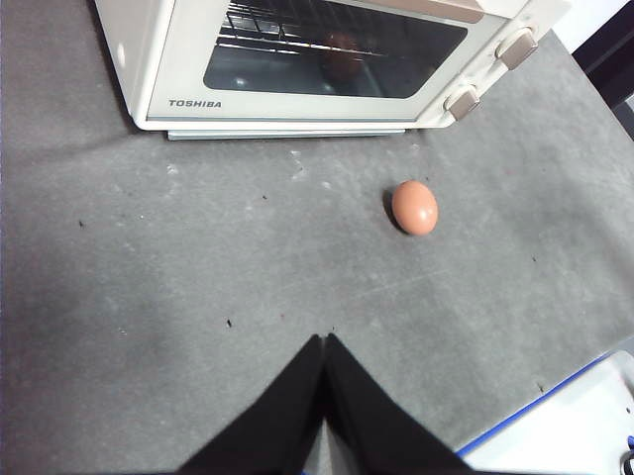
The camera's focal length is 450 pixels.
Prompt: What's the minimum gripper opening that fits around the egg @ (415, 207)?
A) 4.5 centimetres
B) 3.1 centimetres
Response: A

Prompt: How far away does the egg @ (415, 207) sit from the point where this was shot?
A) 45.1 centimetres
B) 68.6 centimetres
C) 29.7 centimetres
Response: A

